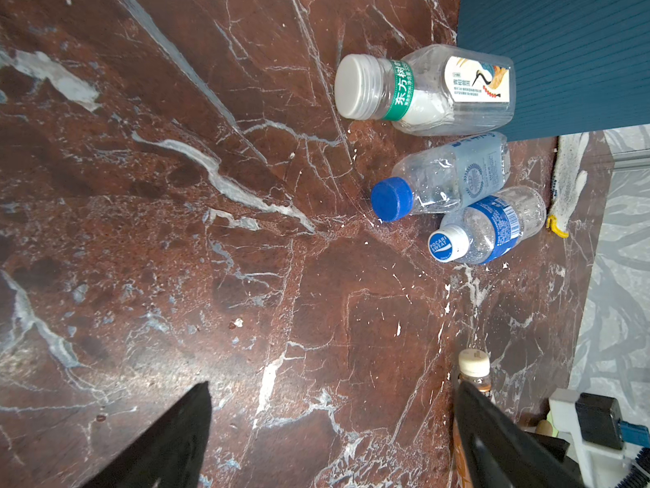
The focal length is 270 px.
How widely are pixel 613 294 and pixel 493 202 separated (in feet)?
2.08

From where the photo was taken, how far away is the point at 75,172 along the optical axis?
0.14m

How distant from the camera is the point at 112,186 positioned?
0.501 feet

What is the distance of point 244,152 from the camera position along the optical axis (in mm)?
188

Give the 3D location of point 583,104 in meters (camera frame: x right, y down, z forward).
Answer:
(0.240, -0.121, 0.247)

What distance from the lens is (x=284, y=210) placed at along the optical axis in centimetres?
20.7

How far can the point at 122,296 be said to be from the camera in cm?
15.9

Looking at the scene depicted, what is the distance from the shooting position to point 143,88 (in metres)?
0.16

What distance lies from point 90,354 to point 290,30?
0.23 meters

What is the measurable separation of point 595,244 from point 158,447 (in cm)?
86.9

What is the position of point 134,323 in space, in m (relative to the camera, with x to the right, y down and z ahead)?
(-0.111, 0.043, 0.163)

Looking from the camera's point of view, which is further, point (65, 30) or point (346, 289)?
point (346, 289)

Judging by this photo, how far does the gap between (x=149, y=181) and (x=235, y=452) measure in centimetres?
18.2

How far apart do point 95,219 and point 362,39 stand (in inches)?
9.08

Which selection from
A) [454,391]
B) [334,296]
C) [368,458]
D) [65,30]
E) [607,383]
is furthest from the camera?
[607,383]

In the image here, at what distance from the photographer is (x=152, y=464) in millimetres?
67

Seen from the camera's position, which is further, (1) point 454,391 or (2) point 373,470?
(1) point 454,391

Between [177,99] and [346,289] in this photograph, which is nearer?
[177,99]

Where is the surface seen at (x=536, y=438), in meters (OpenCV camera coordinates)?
(0.272, 0.234, 0.345)

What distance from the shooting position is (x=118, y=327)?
0.521 ft

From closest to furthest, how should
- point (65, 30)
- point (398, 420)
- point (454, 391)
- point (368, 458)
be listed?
point (65, 30) < point (368, 458) < point (398, 420) < point (454, 391)

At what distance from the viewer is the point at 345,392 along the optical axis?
25.0 centimetres

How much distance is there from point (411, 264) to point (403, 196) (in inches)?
3.85
